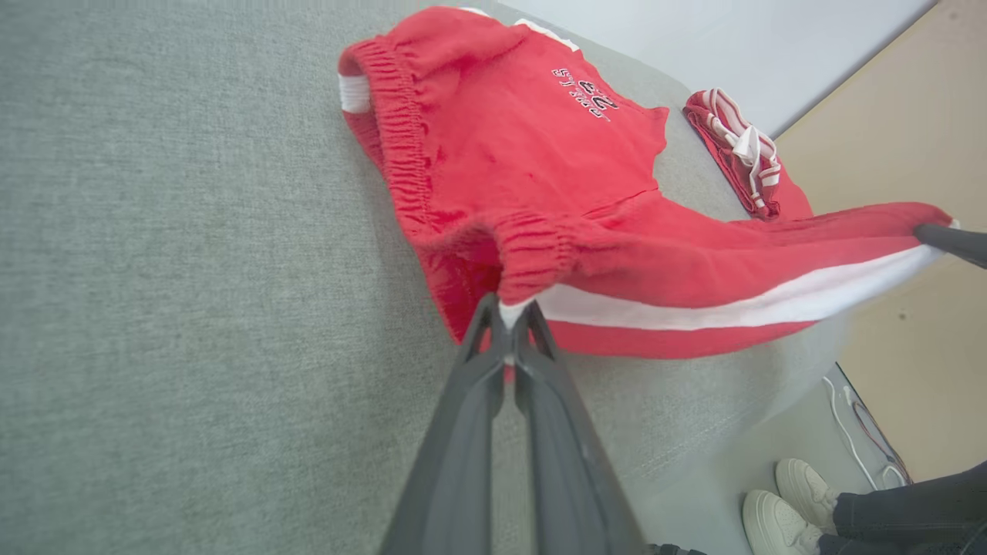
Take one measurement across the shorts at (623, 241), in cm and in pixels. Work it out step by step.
True size ≈ 25.4 cm
Edges: (344, 114), (808, 326)
Apparent size = √((808 - 344)² + (326 - 114)²) = 510 px
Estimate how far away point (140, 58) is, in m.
0.15
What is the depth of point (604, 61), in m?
0.42
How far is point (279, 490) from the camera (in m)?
0.12
